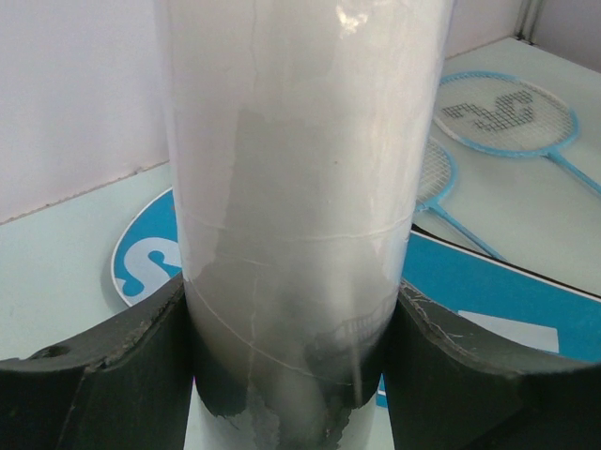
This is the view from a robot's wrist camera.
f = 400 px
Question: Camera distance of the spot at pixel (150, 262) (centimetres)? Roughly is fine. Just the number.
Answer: 47

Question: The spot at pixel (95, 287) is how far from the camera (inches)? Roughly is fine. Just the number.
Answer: 19

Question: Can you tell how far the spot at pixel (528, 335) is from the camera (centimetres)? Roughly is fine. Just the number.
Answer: 36

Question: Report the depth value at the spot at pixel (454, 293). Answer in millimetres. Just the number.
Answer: 395

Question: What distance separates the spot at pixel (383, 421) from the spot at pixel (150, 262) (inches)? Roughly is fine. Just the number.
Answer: 12

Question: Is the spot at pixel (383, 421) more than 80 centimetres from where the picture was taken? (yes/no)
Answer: no

